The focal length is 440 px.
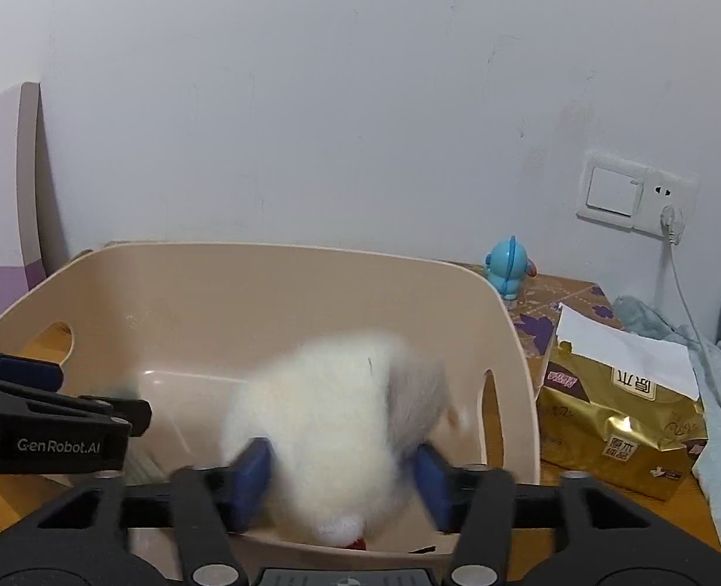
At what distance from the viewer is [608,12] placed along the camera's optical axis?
38.7cm

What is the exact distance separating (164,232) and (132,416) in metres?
0.496

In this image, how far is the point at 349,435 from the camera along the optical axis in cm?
11.6

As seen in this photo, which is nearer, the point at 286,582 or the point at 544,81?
the point at 286,582

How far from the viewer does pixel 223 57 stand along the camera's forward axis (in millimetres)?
481

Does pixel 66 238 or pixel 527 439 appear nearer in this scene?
pixel 527 439

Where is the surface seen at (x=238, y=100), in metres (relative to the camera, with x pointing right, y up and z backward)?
(-0.152, 0.249, -0.507)

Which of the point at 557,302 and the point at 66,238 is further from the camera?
the point at 66,238

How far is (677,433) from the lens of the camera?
225mm

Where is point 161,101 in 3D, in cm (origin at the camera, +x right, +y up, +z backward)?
(-26.5, 26.8, -51.4)

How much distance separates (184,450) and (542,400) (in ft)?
0.813

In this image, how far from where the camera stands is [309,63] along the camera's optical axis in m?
0.478

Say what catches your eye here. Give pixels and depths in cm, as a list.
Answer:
- blue figurine (510, 272): 46.9 cm
- beige plastic basket (246, 269): 30.1 cm
- white furry plush (334, 421): 11.9 cm
- gold tissue pack (622, 404): 24.7 cm

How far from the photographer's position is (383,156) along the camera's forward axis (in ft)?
1.716

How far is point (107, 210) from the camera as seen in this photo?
600mm

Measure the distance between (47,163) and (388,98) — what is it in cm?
54.9

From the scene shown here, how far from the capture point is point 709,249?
0.498m

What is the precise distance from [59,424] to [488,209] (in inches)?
20.41
